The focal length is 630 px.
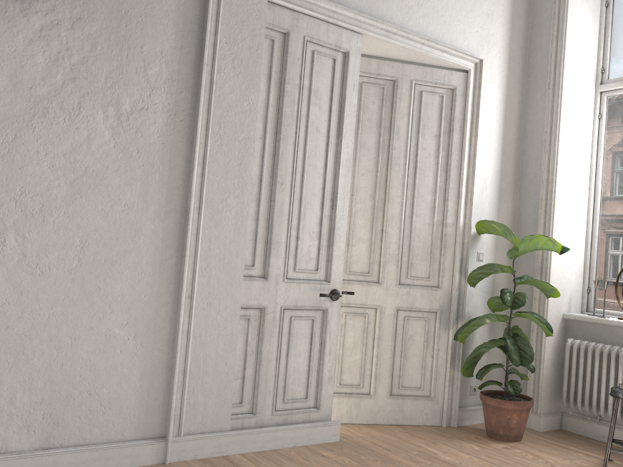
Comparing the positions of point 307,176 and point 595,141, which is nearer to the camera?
point 307,176

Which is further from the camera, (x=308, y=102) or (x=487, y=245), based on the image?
(x=487, y=245)

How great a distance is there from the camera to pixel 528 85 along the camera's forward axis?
5402 millimetres

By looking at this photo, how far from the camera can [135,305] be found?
139 inches

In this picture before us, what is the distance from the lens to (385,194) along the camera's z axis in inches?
193

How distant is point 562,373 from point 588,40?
2.81m

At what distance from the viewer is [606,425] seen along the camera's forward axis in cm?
484

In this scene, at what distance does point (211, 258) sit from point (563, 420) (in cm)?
328

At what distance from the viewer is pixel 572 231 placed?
5226 mm

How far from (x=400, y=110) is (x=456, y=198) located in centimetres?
82

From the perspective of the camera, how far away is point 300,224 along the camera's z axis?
164 inches

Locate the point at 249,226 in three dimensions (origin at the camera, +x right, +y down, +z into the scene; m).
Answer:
(-0.39, -0.05, 3.97)

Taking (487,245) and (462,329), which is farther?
(487,245)

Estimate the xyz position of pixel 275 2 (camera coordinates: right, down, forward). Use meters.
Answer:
(-0.23, -1.46, 4.01)

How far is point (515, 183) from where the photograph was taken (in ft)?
17.6

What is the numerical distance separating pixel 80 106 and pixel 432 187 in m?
2.72

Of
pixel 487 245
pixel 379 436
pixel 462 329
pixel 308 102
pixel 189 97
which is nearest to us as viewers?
pixel 189 97

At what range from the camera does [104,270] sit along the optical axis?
135 inches

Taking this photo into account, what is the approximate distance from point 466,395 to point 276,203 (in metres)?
2.33

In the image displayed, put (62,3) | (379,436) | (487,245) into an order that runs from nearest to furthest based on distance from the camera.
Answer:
(62,3), (379,436), (487,245)

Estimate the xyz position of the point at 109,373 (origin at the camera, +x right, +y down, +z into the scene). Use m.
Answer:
(-1.09, 0.76, 3.46)

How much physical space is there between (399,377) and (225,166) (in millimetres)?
2199

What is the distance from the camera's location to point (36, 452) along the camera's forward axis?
324 cm
